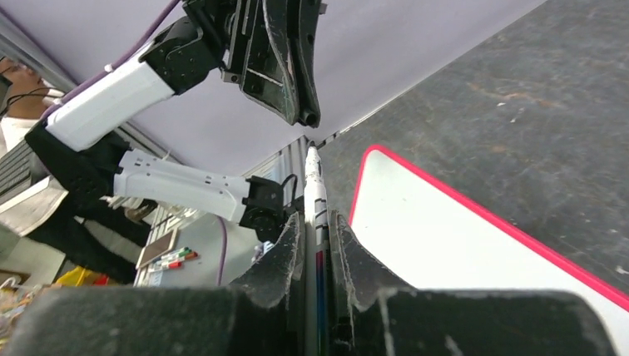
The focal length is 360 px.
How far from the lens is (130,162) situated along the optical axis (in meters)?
0.53

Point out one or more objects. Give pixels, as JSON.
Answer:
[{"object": "white marker", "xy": [314, 188]}]

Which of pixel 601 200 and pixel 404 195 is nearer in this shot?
pixel 404 195

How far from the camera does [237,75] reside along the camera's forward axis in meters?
0.33

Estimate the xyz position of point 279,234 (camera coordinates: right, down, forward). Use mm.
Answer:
(-60, 96, 619)

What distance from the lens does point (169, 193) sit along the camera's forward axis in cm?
54.9

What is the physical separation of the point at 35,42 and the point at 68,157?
15.38 inches

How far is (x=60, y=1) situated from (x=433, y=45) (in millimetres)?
732

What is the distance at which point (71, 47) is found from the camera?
717 millimetres

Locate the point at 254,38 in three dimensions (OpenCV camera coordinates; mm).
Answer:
(-52, -121, 315)

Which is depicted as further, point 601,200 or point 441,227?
point 601,200

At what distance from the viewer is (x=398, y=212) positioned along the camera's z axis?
0.35m

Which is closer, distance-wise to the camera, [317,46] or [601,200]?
[601,200]

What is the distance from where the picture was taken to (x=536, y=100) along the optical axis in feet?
1.79

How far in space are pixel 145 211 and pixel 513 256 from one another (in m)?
1.79

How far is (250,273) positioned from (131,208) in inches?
72.74

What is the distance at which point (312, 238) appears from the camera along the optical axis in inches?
4.40

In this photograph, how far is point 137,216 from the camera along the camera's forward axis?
5.776 feet
